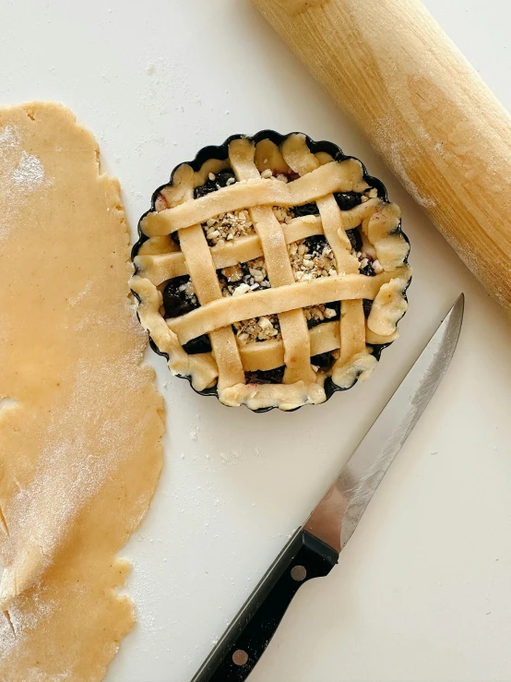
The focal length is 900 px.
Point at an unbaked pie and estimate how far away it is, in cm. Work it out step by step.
Pixel: (272, 269)
Edge pixels: (161, 352), (380, 184)
Apparent span = √((380 - 161)² + (352 - 184)²) = 276 px
Physical span ≈ 12.0 cm
Distance = focal length × physical span / apparent span = 900 × 12.0 / 276 = 39.1 cm
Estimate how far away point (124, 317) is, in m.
0.42
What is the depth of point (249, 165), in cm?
39.6
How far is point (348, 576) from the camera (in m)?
0.44
